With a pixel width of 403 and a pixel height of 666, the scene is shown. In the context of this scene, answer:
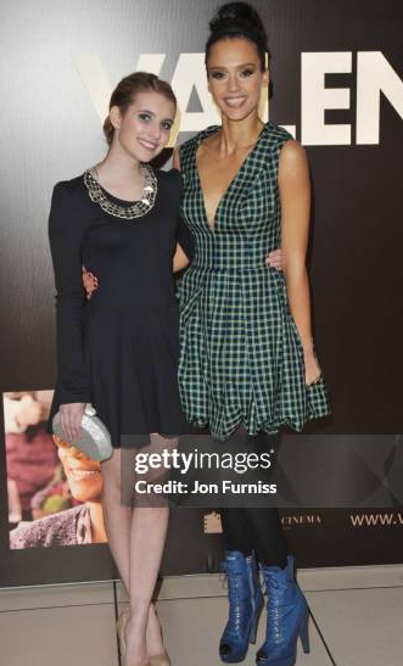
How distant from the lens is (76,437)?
212cm

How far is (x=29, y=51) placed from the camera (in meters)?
2.60

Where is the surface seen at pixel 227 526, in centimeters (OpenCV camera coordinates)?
(7, 51, 238)

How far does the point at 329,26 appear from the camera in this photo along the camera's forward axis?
266cm

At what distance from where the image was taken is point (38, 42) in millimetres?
2597

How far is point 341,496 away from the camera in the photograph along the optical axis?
115 inches

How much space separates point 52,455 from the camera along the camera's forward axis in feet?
9.24

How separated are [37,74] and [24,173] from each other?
28 centimetres

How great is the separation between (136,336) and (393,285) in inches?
40.4

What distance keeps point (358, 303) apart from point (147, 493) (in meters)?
0.99

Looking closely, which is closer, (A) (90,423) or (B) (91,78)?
(A) (90,423)

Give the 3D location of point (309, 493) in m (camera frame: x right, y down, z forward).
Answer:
(0.35, 0.52, 2.91)

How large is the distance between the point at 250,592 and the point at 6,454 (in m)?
0.89

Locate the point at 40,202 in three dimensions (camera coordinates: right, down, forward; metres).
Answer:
(-0.48, -0.39, 2.69)

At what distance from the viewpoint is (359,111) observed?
270cm

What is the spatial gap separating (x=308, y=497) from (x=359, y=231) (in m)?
0.86

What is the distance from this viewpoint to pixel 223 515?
2.39 metres

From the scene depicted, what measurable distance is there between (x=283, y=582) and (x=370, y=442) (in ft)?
2.42

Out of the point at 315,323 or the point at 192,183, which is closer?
the point at 192,183

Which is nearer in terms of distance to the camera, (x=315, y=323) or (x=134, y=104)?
(x=134, y=104)

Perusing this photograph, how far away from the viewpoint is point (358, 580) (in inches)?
113
